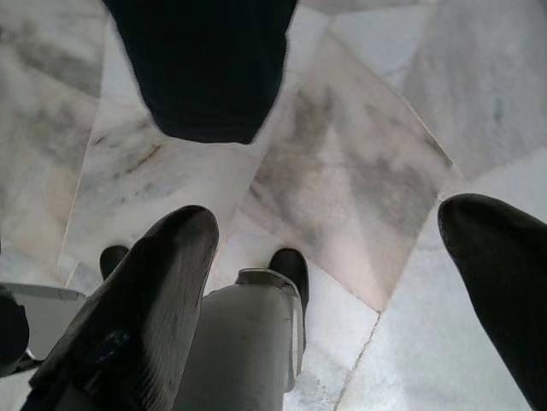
the surface at (35, 45) observed depth (millimeters): 676
marble floor position in the image: (342, 154)
camera range to the surface at (326, 283) (millimeters): 614
